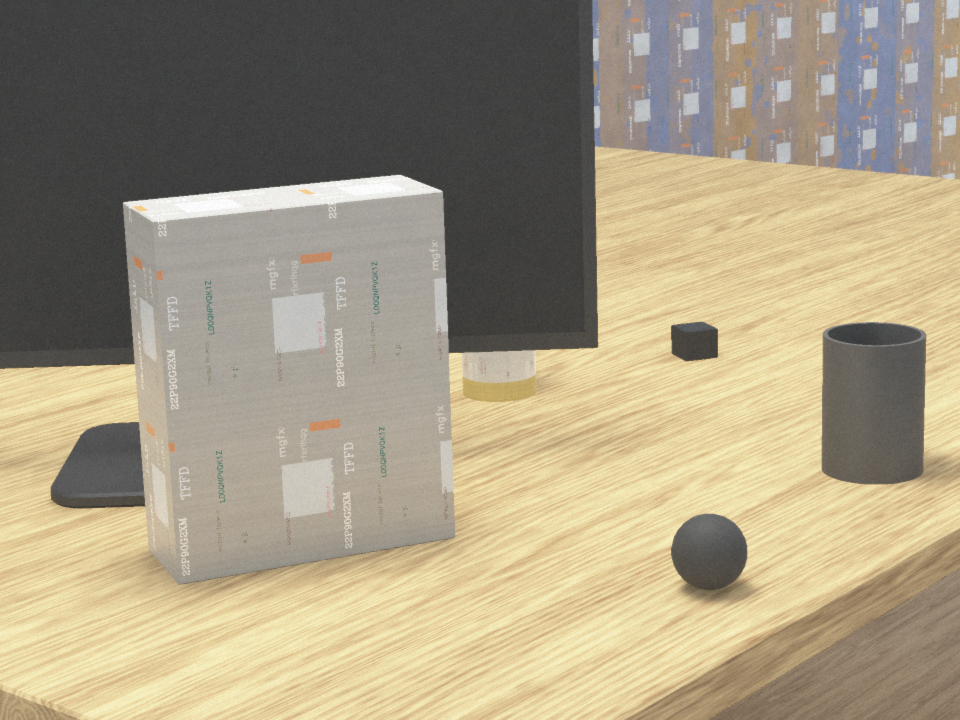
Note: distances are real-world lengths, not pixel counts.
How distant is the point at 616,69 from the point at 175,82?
403.8 cm

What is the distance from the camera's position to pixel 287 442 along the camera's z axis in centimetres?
122.2

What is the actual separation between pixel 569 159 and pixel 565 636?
1.269 feet

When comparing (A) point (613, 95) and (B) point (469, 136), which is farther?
(A) point (613, 95)

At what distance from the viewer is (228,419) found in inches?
47.41

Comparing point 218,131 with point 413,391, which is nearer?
point 413,391

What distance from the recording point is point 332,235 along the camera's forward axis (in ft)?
3.953

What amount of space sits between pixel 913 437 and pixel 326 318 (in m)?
0.401

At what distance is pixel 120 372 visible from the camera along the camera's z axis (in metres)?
1.697

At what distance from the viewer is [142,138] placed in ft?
4.523

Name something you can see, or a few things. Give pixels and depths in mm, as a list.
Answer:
- mug (873, 402): 1342 mm
- block (694, 341): 1672 mm

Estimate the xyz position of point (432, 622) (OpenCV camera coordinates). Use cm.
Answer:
(-2.6, 14.3, 114.6)

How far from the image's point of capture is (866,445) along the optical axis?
1350 mm

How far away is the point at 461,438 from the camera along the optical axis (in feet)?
4.876

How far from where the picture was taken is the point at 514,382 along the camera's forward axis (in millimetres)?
1575

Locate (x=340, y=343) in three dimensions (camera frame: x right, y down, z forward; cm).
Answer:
(-8.1, -1.0, 122.1)

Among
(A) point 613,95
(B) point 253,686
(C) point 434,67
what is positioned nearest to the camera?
(B) point 253,686

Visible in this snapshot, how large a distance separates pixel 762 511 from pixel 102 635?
0.420 m
